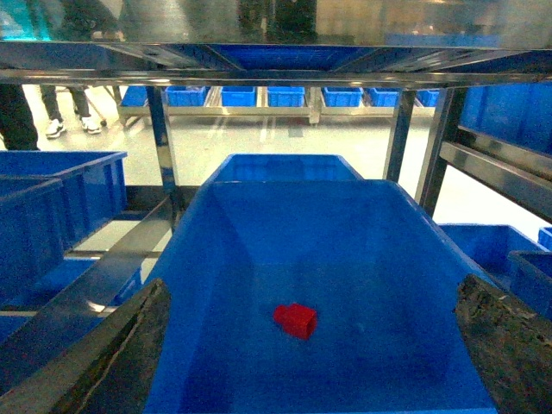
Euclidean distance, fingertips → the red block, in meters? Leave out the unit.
0.417

